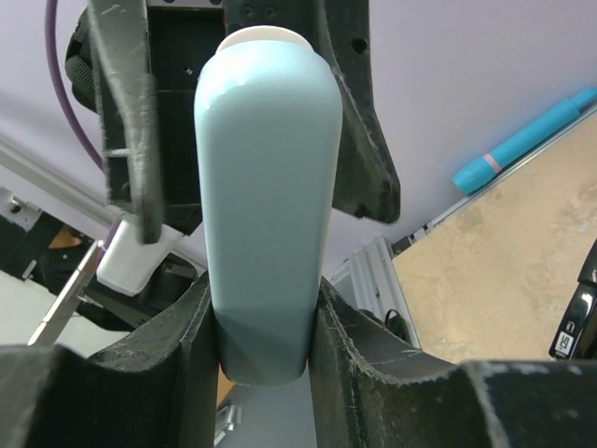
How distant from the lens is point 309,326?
113 millimetres

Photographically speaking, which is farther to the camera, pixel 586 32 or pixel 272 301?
pixel 586 32

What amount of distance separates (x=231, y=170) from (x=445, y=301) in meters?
0.596

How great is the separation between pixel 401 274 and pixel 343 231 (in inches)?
5.69

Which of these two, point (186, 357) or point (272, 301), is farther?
point (272, 301)

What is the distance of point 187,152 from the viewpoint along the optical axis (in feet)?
0.590

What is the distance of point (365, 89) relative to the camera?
15.2cm

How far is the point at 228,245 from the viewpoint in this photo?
0.092 metres

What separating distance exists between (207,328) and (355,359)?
43 millimetres

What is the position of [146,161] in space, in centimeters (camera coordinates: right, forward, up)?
(-4.4, 11.5, 1.8)

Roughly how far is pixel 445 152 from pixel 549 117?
156 mm

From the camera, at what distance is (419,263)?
697 mm

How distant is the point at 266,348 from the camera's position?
115mm

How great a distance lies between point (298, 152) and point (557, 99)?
2.379ft

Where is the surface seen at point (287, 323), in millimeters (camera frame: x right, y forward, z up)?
(-3, 109, -27)

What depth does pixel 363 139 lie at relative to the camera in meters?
0.142

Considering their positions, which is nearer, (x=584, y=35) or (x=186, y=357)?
(x=186, y=357)

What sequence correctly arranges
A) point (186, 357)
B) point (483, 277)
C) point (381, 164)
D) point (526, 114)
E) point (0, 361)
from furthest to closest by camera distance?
1. point (526, 114)
2. point (483, 277)
3. point (381, 164)
4. point (186, 357)
5. point (0, 361)

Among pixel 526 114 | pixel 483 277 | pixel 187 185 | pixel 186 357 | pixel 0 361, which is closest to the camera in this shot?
pixel 0 361

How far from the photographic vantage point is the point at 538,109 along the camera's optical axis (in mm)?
665

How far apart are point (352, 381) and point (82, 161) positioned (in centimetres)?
72.6

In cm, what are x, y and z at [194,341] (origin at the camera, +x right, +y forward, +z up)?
(-2.2, 8.2, -2.4)

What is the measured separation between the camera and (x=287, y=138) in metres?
0.078
